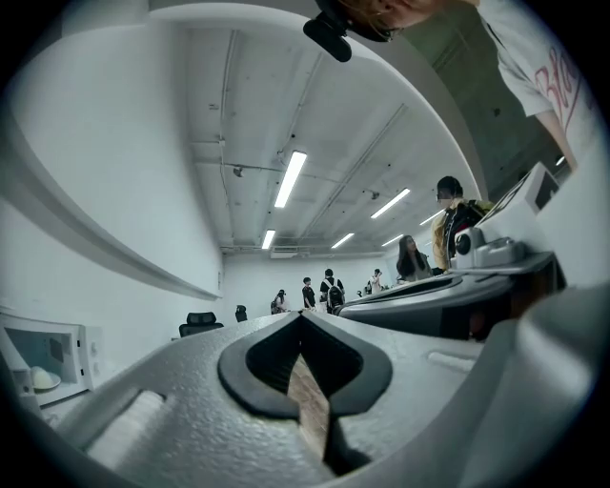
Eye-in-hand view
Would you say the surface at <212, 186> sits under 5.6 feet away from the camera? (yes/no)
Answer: no
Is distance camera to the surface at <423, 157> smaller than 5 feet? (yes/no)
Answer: no
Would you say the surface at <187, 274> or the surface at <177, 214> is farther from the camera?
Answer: the surface at <187, 274>
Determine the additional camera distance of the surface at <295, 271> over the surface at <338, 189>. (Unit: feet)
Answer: 6.5 feet
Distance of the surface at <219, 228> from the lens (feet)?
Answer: 11.2 feet
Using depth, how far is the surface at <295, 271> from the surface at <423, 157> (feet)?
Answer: 17.2 feet
